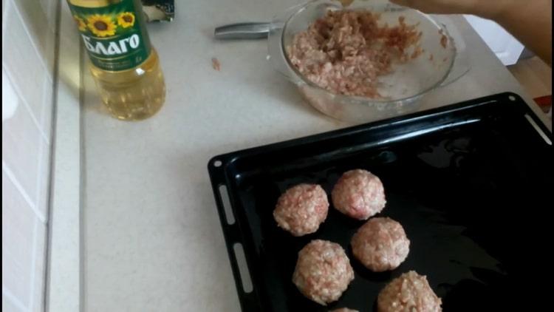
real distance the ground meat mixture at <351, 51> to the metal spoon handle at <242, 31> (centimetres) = 16.9
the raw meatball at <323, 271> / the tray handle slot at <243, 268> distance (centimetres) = 9.5
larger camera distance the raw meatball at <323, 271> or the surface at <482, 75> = surface at <482, 75>
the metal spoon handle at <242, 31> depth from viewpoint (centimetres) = 105.3
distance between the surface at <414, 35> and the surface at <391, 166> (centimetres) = 22.0
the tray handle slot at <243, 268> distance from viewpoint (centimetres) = 82.8
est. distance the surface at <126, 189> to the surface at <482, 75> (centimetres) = 52.4
